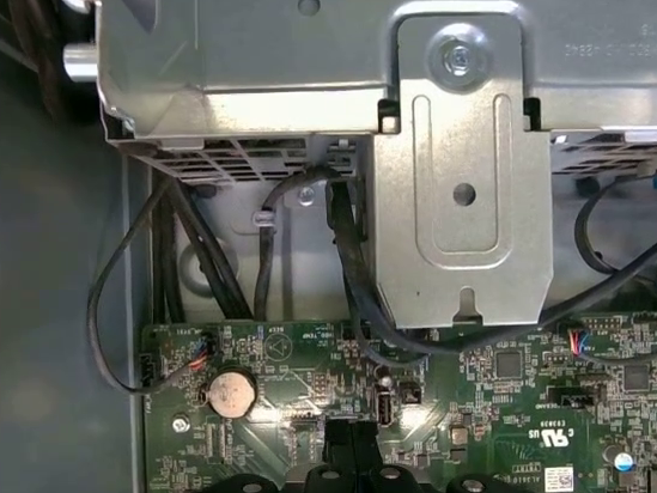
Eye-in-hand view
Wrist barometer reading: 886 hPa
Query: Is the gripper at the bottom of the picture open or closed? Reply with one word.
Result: Closed
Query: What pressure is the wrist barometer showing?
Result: 886 hPa
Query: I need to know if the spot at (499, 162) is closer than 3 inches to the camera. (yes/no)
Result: No
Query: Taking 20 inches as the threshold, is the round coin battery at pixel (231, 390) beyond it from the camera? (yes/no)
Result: No
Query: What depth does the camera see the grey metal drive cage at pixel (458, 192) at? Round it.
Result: 5 inches
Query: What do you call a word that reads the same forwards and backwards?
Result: It's called a palindrome, and "level" is an example.
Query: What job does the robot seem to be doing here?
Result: It seems to be working on the inside of a computer or server, perhaps to take it apart or service it.
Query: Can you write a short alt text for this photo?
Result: A black gripper reaches over a green circuit board with black cables and a silver metal housing above it.
